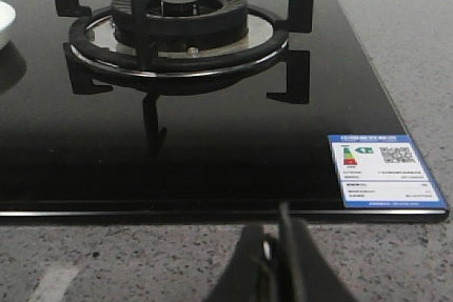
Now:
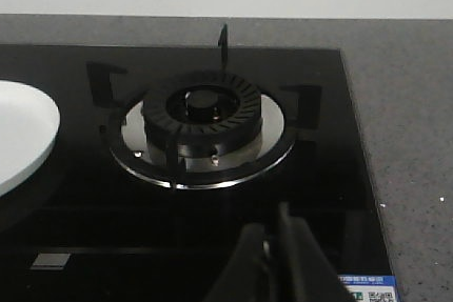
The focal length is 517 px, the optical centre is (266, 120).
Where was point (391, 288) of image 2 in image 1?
[407, 144]
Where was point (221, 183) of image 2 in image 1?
[201, 71]
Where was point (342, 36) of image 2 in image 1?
out of view
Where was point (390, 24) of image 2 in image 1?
out of view
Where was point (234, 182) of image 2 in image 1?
[216, 71]
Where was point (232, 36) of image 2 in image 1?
out of view
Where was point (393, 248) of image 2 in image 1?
[406, 122]
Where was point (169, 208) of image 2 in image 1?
[136, 91]
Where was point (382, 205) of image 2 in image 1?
[390, 93]
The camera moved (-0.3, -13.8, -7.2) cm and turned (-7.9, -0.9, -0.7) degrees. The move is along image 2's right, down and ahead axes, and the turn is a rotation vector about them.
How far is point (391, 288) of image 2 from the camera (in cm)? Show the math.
In image 1: (407, 144)
Lens distortion: small
Corrected for the turn = (407, 144) rotated by (7.9, 0.9, 0.7) degrees = (416, 74)
Shift in y = 74 - 288 = -214 px
Pixels from centre = 74 - 120 = -46 px
Depth = (focal length * move down - pixels from centre * move ahead) / shift = (517 * (-13.8) - (-46) * (-7.2)) / (-214) = (-7134.6 - 331.2) / (-214) = -7465.8 / (-214) = 34.9 cm
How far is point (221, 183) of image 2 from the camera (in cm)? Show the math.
In image 1: (201, 71)
Lens distortion: small
Corrected for the turn = (201, 71) rotated by (7.9, 0.9, 0.7) degrees = (209, -3)
Shift in y = -3 - 183 = -186 px
Pixels from centre = -3 - 120 = -123 px
Depth = (focal length * move down - pixels from centre * move ahead) / shift = (517 * (-13.8) - (-123) * (-7.2)) / (-186) = (-7134.6 - 885.6) / (-186) = -8020.2 / (-186) = 43.1 cm
